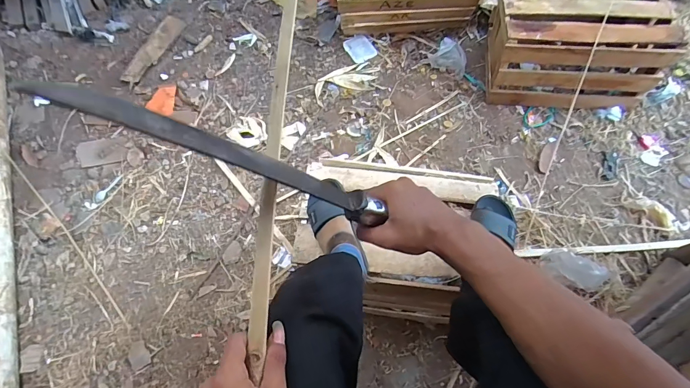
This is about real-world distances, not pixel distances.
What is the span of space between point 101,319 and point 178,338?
0.29 metres

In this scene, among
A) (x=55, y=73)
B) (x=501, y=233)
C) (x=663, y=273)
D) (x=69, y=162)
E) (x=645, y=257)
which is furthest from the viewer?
(x=55, y=73)

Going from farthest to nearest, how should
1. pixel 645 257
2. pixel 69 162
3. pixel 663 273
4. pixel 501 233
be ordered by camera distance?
pixel 69 162 > pixel 645 257 > pixel 663 273 > pixel 501 233

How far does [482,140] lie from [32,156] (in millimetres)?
1975

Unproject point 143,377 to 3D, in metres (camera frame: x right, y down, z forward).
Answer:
(-0.657, 0.599, 1.178)

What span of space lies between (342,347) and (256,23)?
194.9cm

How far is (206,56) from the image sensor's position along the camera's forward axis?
183.9cm

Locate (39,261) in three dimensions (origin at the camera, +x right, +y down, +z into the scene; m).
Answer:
(-1.164, 0.257, 1.379)

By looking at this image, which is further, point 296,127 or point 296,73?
point 296,73

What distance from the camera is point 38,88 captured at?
0.782ft

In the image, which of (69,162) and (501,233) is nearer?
(501,233)

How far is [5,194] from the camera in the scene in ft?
4.73

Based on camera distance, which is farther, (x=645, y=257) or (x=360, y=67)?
(x=360, y=67)

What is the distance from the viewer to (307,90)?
1711mm

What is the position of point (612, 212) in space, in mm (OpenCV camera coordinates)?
(1013, 71, 1373)

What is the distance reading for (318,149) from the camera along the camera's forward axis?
5.084 feet

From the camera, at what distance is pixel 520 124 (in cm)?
159.2

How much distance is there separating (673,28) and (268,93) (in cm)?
160.0

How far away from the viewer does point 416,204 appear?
0.40m

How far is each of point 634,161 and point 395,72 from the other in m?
1.08

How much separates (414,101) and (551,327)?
146.2 centimetres

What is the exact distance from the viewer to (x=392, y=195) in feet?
1.31

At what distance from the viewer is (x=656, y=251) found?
1274mm
